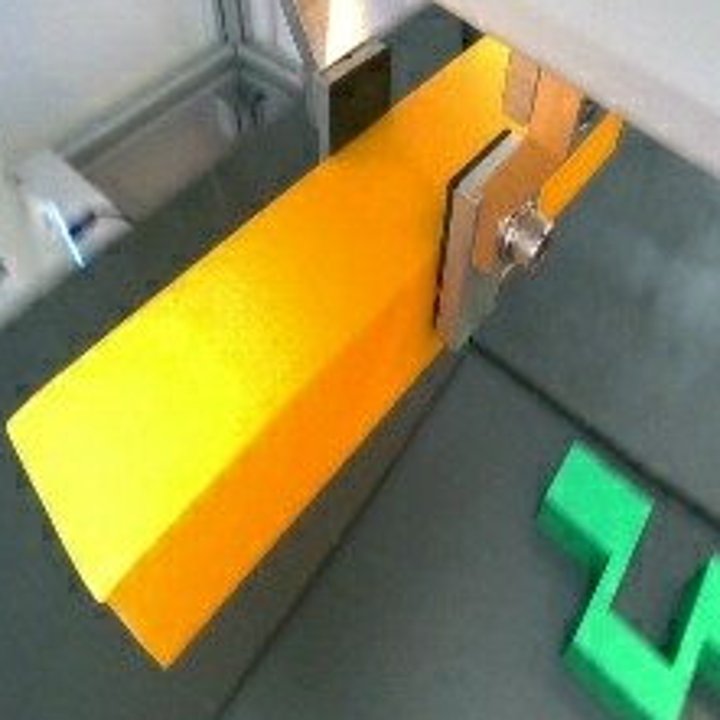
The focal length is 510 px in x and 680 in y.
> is the point at (454,584) closer than 0.8 m to the camera
(a) No (b) Yes
b
> is the point at (711,516) closer than 0.71 m to the camera
(a) No (b) Yes
b
> is the point at (392,636) closer than 0.6 m to the camera
(a) No (b) Yes
b
> is the point at (184,76) closer than 1 m to the camera
(a) Yes (b) No
a
> is the point at (591,314) closer than 0.8 m to the camera
(a) Yes (b) No
a
> is the point at (115,519) closer than 0.2 m to the camera
(a) Yes (b) No
a
